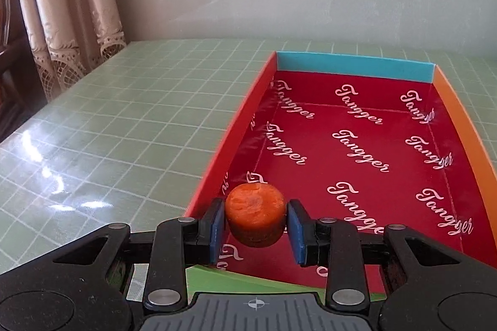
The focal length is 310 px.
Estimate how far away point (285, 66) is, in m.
0.308
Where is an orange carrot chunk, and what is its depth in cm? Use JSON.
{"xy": [255, 207], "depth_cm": 13.4}
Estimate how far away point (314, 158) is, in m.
0.253
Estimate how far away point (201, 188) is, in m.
0.156
